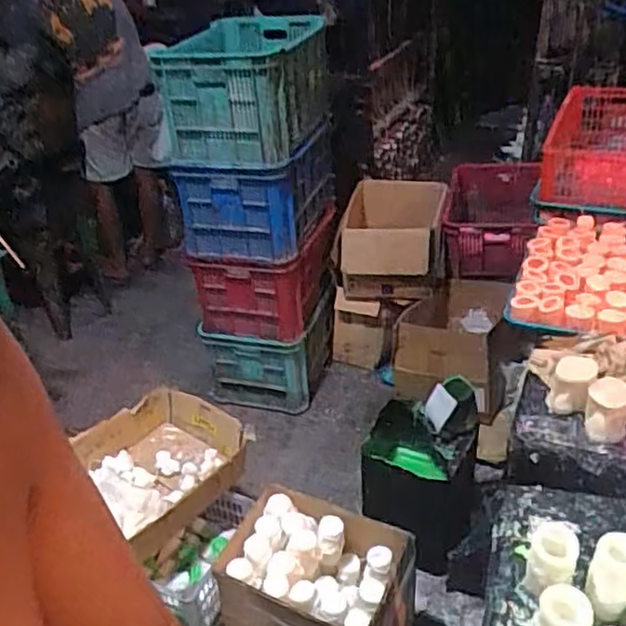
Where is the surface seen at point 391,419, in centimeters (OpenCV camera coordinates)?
(19.4, 26.3, 165.8)

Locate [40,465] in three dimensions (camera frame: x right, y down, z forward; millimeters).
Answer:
(-117, 66, 286)

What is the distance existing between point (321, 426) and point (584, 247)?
0.931m

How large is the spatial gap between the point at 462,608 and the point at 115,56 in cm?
192.8

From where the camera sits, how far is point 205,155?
1.670 metres

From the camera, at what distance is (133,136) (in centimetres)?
235.4

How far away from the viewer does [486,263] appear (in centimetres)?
203.5

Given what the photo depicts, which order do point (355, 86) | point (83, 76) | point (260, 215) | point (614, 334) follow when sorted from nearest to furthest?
1. point (614, 334)
2. point (260, 215)
3. point (83, 76)
4. point (355, 86)

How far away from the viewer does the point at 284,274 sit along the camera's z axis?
5.913 feet

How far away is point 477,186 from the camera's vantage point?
239.1 centimetres

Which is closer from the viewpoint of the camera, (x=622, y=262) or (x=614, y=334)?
(x=614, y=334)

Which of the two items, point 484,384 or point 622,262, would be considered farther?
point 484,384

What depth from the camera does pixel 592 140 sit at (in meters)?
1.933

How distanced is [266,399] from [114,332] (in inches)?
28.22

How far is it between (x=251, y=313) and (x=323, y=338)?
1.051ft

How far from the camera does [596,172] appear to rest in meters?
1.559

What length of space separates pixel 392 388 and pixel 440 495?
606mm

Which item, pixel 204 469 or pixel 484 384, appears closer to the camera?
pixel 204 469

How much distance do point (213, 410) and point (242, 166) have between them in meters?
0.603

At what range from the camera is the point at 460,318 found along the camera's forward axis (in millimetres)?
2013

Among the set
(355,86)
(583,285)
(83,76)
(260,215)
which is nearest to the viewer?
(583,285)

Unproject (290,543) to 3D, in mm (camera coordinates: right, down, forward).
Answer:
(-45, 470, 1357)

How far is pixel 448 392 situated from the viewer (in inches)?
59.21
